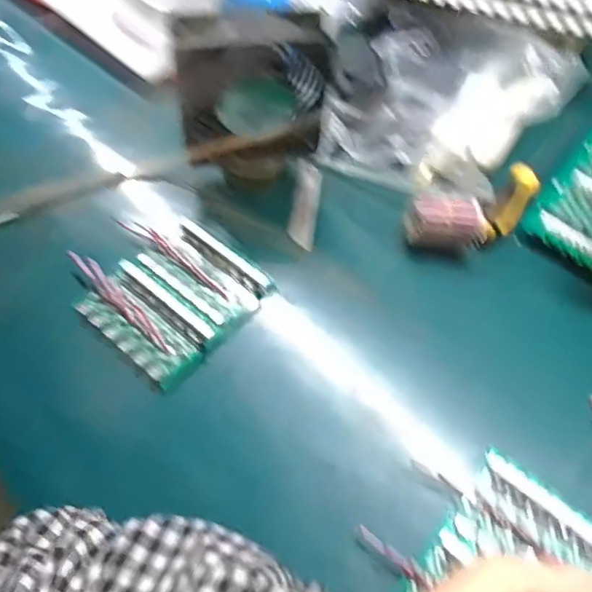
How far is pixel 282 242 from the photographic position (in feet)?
1.611

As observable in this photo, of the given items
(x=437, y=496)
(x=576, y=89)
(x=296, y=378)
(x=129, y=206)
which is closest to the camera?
(x=437, y=496)

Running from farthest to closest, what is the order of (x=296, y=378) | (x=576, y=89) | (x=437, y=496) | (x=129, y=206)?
1. (x=576, y=89)
2. (x=129, y=206)
3. (x=296, y=378)
4. (x=437, y=496)

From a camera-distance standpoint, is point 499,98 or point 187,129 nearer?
point 187,129

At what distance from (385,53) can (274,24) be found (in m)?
0.200

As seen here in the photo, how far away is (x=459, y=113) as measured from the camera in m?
0.551

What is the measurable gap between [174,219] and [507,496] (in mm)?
333

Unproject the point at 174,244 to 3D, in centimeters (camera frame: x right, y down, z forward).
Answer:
(-10.2, -4.3, 46.9)

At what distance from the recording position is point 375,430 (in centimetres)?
40.3

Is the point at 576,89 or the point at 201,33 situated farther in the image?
the point at 576,89

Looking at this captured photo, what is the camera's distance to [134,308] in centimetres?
43.3

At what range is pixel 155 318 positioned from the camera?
0.428 metres

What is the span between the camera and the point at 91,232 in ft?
1.501

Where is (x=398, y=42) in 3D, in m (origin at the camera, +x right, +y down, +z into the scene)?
(0.108, -0.268, 0.591)

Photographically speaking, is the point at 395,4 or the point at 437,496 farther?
the point at 395,4

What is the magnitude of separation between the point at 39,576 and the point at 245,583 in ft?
0.339

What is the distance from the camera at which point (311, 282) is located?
48.3cm

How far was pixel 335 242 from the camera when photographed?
0.501 metres

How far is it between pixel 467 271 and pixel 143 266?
27.3cm

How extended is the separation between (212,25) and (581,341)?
37.6 cm

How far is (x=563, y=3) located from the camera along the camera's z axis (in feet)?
1.779

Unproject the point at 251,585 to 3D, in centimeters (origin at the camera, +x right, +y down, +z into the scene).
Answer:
(-1.9, 12.5, 24.7)

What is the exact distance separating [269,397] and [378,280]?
14.6cm
